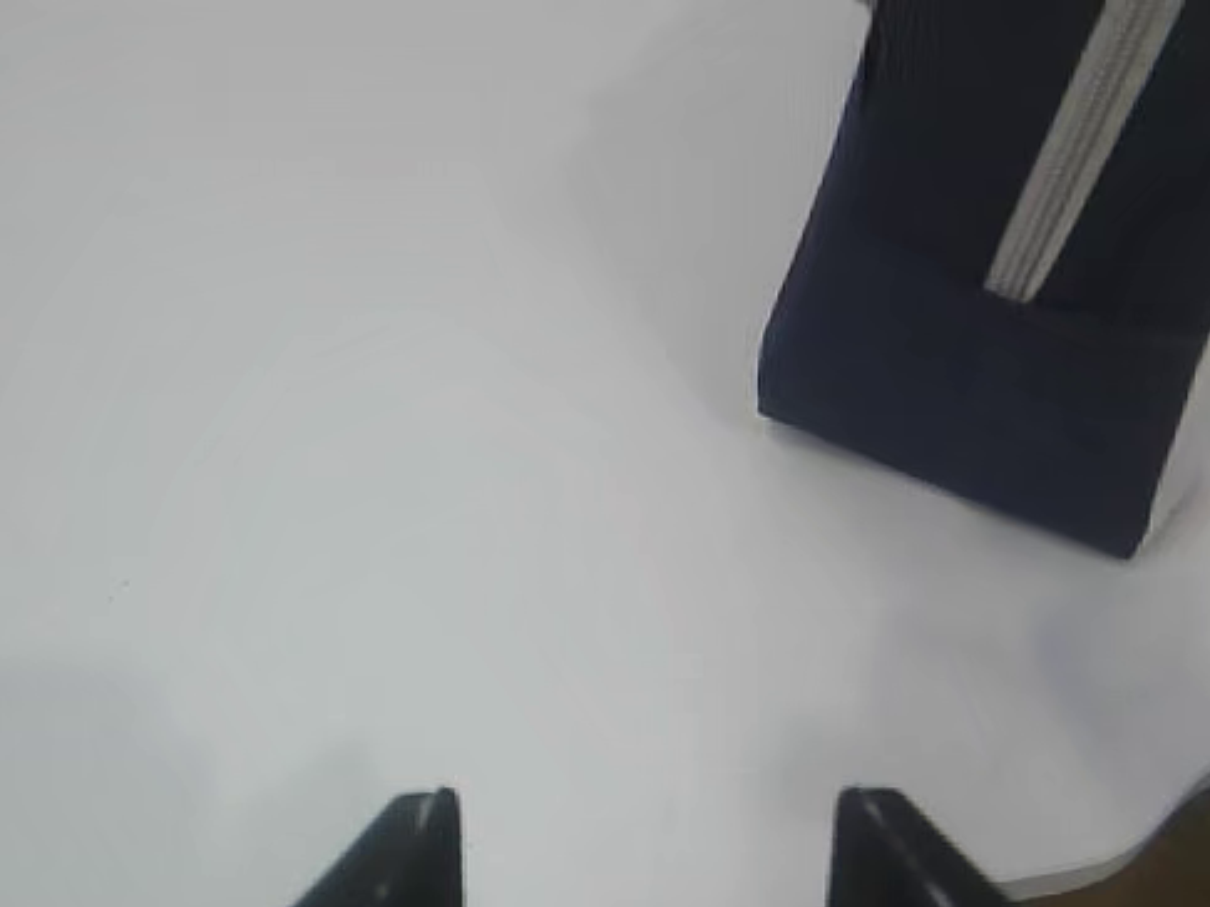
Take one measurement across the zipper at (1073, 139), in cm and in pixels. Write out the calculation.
Physical size ≈ 1.5 cm
Edges: (1051, 129), (1107, 156)
Apparent size = √((1107 − 1051)² + (156 − 129)²) = 62 px
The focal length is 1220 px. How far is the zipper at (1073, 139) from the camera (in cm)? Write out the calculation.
Depth = focal length × physical size / apparent size = 1220 × 1.5 / 62 = 29.5 cm
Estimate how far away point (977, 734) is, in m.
0.381
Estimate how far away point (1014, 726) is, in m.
0.381
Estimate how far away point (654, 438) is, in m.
0.462
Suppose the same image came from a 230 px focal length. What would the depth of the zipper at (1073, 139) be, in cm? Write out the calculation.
Depth = focal length × physical size / apparent size = 230 × 1.5 / 62 = 5.6 cm
